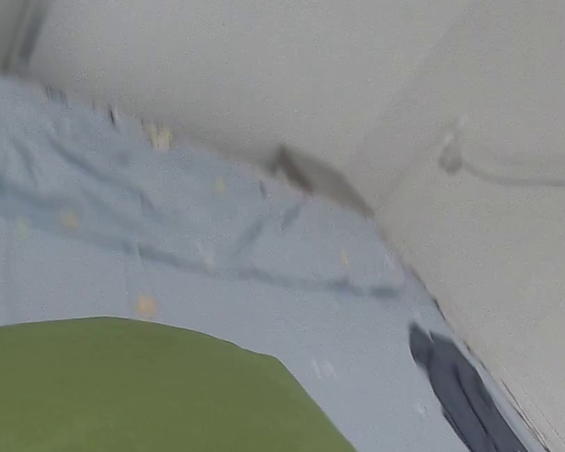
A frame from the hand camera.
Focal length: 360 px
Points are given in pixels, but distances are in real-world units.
[request] distance the point at (x=63, y=201) and the point at (x=347, y=78)
No need to be exact.
[reply] Roughly 1.5 meters in a straight line.
[request] What is the distance between the camera and the point at (x=383, y=9)? No need to be exact.
[reply] Depth: 1.5 meters.
[request] Find the real distance, not the image one, between the point at (x=455, y=26) and the point at (x=241, y=250). No need to be exact.
[reply] Close to 1.6 meters.
[request] From where this photo was taken, how far away is the point at (x=541, y=241)? No need to be exact.
[reply] Roughly 1.0 meters from the viewpoint.
[request] Where along the depth axis is the point at (x=455, y=26), counting from the camera? No need to be exact.
[reply] Looks like 1.6 meters.
[request] Need depth of the point at (x=241, y=250) from the camera. No need to be exact.
[reply] The depth is 0.7 meters.
[request] What's the spatial distance between the point at (x=79, y=93) and the point at (x=383, y=9)? No need to be exact.
[reply] Estimated: 1.3 meters.
